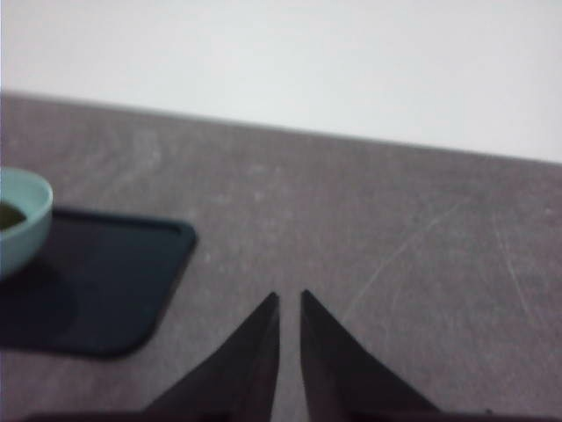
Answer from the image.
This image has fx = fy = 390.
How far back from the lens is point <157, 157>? From the viewpoint of this photo, point <157, 157> is 21.2 inches away.
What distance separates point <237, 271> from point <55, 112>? distance from point <237, 271> to point <55, 112> is roughly 19.7 inches
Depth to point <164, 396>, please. Relative to the camera, point <164, 396> sits at a depth of 2.8 inches.
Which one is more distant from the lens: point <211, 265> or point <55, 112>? Depth comparison of point <211, 265> and point <55, 112>: the farther is point <55, 112>.
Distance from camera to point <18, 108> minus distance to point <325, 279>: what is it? Subtracting the depth of point <325, 279> from that of point <18, 108> gives 11.4 inches.
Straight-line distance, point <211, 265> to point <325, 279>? The direct distance between point <211, 265> and point <325, 279> works out to 4.0 inches.
